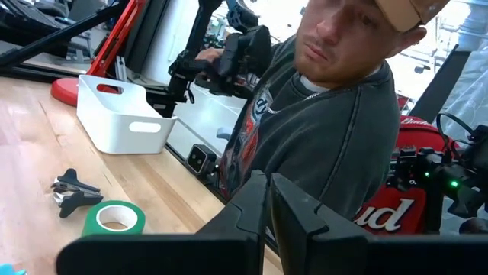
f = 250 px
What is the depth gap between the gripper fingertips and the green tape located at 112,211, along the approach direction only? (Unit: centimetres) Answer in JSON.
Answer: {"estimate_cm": 15.1}
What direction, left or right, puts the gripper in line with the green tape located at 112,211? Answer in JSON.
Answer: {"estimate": "left"}
